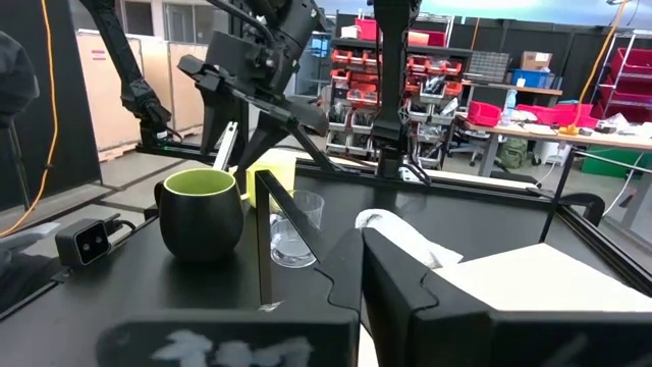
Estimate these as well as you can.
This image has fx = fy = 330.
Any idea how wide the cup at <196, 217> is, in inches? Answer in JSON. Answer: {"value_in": 3.9}
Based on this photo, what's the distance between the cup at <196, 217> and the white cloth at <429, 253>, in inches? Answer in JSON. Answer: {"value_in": 11.5}
